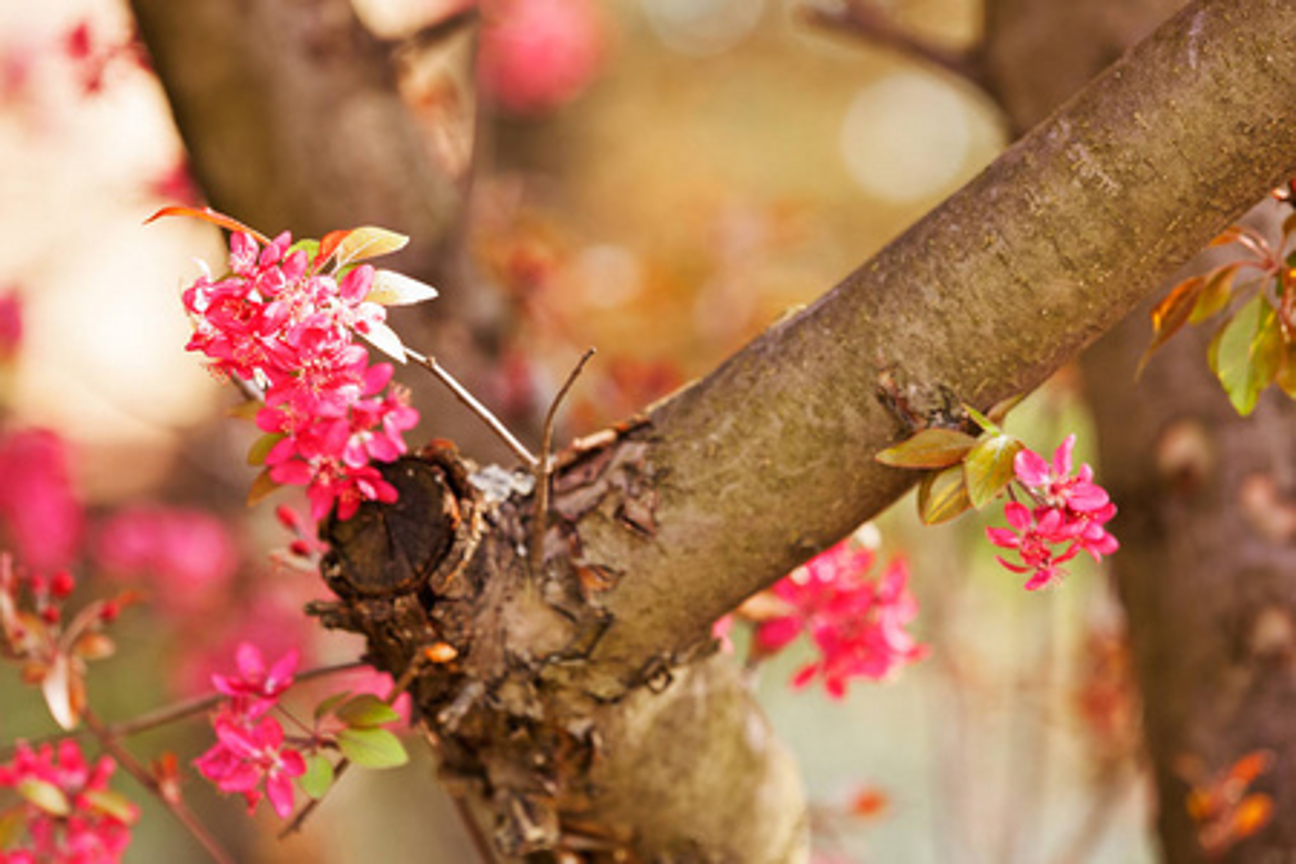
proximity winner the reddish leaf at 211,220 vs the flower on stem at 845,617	The reddish leaf.
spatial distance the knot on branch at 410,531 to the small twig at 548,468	64 mm.
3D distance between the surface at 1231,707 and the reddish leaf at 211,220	677 mm.
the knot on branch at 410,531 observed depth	795 mm.
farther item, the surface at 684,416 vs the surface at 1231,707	The surface at 1231,707.
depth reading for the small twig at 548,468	816 mm.
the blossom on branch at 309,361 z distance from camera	726 mm.
